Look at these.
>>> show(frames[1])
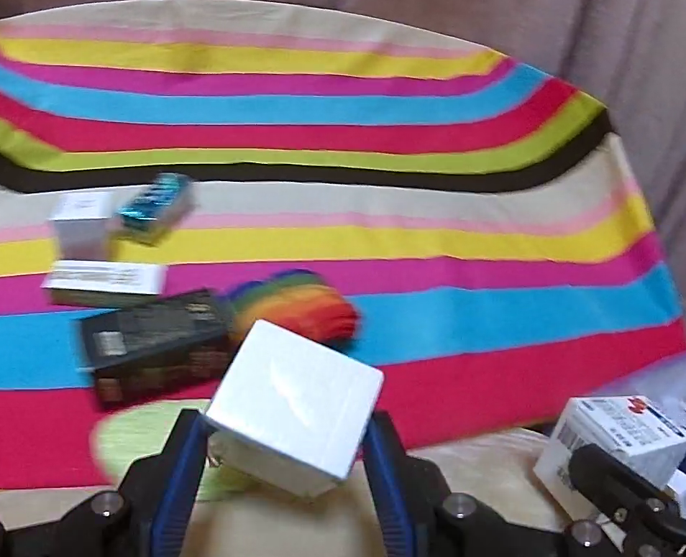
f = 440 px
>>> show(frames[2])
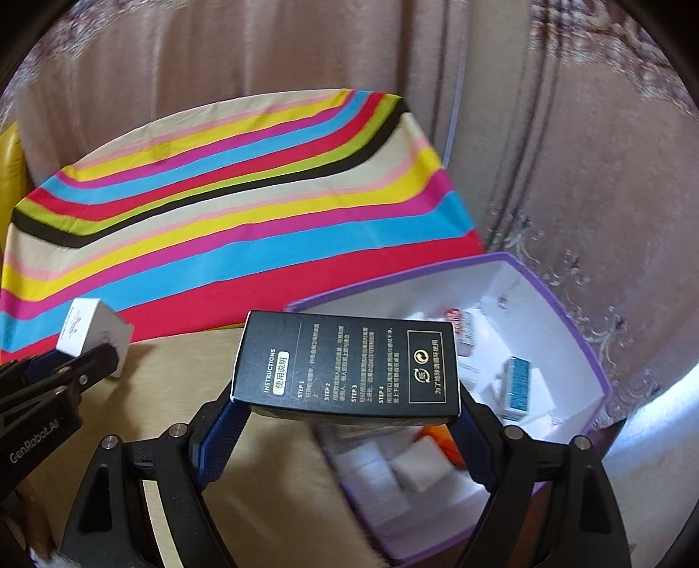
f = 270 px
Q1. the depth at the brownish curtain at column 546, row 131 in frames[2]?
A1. 21.6 inches

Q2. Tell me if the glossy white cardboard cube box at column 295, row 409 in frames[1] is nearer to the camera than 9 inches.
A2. yep

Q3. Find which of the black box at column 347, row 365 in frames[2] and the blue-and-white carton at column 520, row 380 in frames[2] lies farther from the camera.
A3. the blue-and-white carton

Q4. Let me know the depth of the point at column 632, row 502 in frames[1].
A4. 4.2 inches

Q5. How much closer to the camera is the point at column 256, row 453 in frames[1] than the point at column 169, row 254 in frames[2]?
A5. 7.8 inches

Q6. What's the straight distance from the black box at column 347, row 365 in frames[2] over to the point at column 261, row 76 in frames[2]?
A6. 29.1 inches

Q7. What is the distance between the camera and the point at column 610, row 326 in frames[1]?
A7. 14.8 inches

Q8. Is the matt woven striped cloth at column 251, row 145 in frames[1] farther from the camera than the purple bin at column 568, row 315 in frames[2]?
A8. yep

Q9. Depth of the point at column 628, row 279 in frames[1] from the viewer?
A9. 17.9 inches

